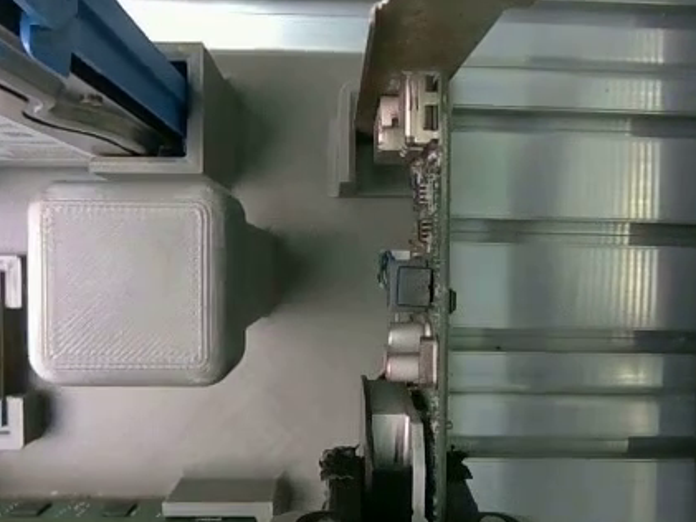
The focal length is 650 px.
how far apart the surface at 534,445 and the surface at 116,484 Answer: About 15.1 centimeters, straight-line.
how far apart the surface at 225,255 and the surface at 174,101 Answer: About 10.4 centimeters, straight-line.
how far apart the surface at 184,403 and the surface at 311,336 Answer: About 5.1 centimeters, straight-line.
Which object, the surface at 225,255 or the surface at 113,42, has more distance to the camera? Answer: Farther: the surface at 113,42
